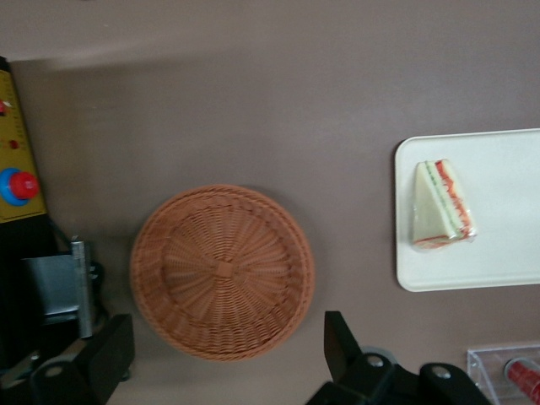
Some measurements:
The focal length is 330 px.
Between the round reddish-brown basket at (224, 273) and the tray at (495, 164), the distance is 496 mm.
